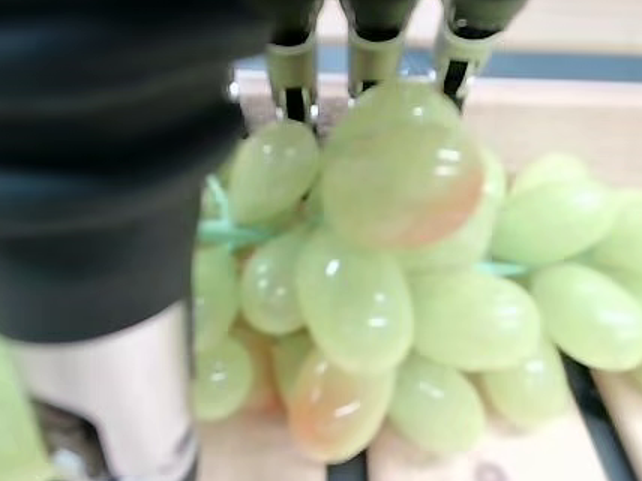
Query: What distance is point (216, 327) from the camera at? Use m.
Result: 0.101 m
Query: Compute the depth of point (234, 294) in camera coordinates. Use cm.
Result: 10.4 cm
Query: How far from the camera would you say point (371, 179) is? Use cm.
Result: 8.7 cm
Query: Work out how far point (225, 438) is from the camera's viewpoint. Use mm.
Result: 116 mm
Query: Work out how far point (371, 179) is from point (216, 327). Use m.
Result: 0.046 m
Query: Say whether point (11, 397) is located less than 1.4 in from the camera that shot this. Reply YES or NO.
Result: NO
